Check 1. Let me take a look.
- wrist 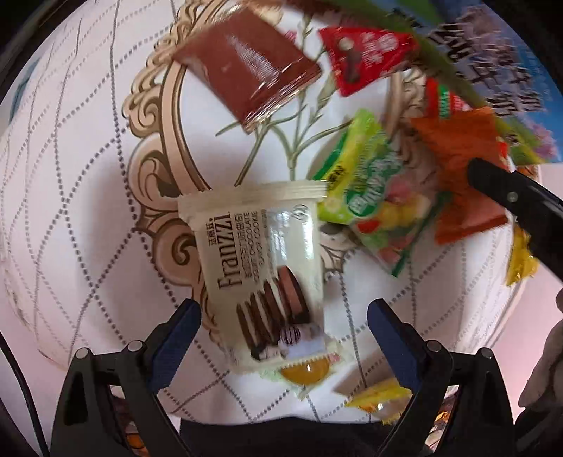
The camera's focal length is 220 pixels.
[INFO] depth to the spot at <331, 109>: 10.2 centimeters
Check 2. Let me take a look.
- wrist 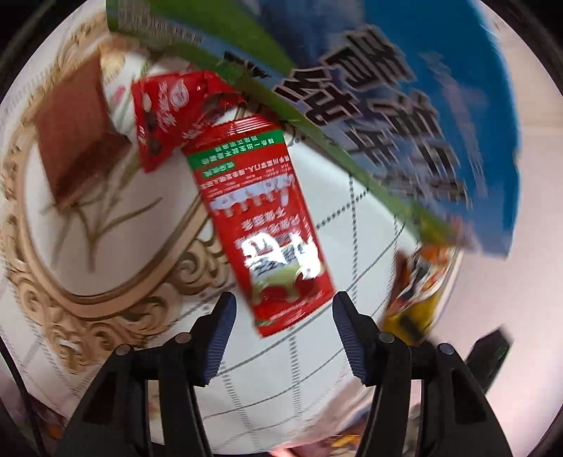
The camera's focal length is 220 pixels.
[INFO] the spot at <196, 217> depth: 13.3 centimeters
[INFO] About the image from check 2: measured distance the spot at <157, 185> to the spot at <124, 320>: 10.3 centimeters
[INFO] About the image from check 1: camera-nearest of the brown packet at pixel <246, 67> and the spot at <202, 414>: the brown packet at pixel <246, 67>
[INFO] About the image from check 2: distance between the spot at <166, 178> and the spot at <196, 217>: 3.4 centimeters
